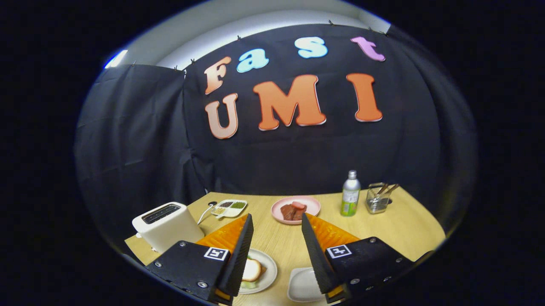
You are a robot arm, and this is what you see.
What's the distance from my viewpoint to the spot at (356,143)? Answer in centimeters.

61.2 centimetres

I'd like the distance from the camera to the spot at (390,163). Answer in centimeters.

56.1 centimetres

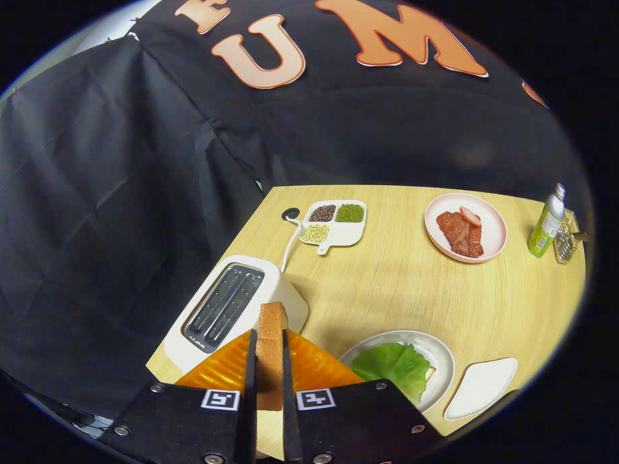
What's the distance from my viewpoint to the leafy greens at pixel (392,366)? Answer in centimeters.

26.0 centimetres

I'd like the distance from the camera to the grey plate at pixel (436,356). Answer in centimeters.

24.5 centimetres

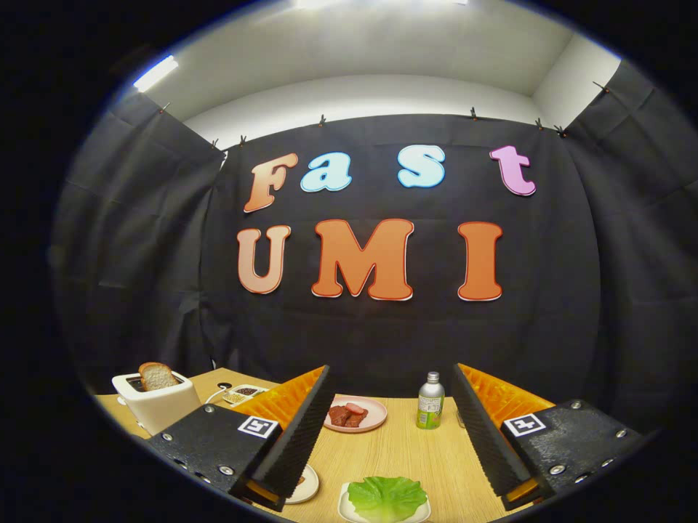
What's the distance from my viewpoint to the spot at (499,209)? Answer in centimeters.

75.9 centimetres

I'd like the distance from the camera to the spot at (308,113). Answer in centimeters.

158.7 centimetres

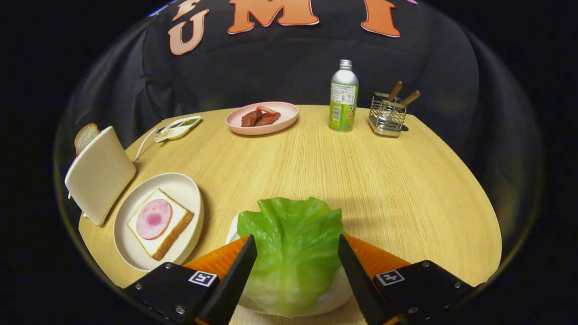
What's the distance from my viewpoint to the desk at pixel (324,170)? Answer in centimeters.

28.2 centimetres

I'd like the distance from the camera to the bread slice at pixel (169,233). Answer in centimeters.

15.9 centimetres

